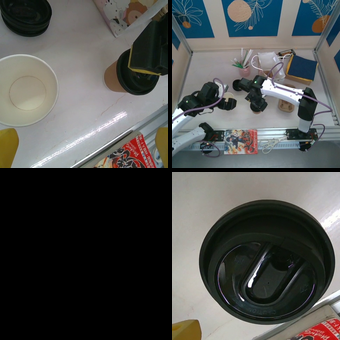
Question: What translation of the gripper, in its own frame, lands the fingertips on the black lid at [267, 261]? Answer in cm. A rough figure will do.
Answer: Looks like 0 cm left, 3 cm up and 2 cm forward.

